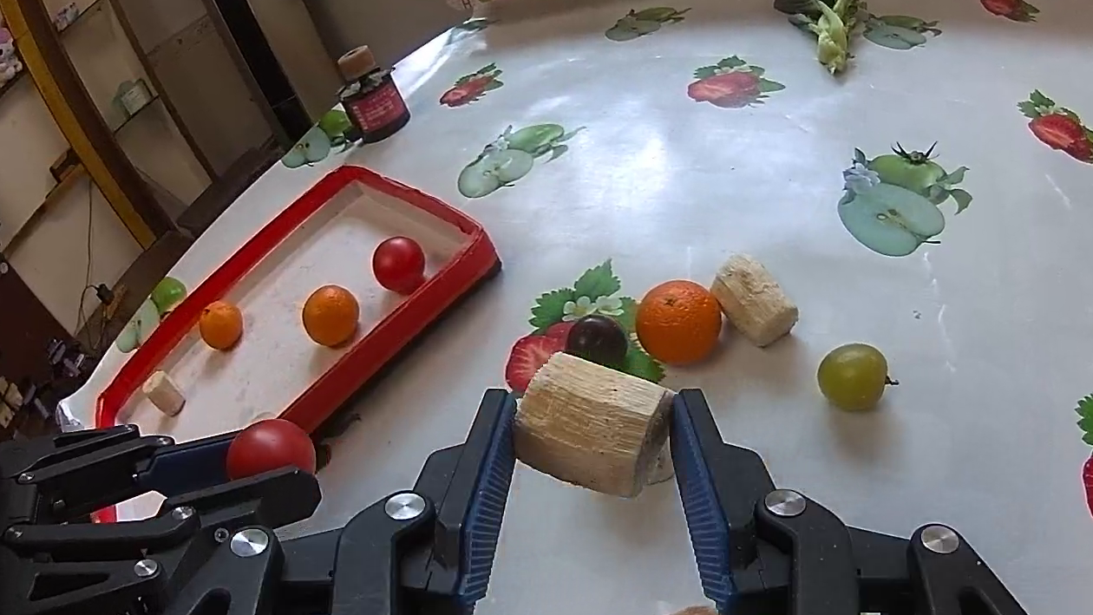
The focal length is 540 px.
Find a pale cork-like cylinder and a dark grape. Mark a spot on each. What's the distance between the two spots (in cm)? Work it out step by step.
Pale cork-like cylinder: at (590, 431), depth ≈ 11.0 cm
Dark grape: at (596, 338), depth ≈ 22.3 cm
Offset in the image plane ≈ 0.6 cm
Depth offset = 22.3 - 11.0 = 11.3 cm
Total distance = √(offset in the image plane² + depth offset²) = √(0.6² + 11.3²) = 11.3 cm
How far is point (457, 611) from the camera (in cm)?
6.5
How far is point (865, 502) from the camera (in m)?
0.16
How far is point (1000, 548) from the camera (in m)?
0.13
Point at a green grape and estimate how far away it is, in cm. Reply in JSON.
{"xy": [852, 377], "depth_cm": 17.9}
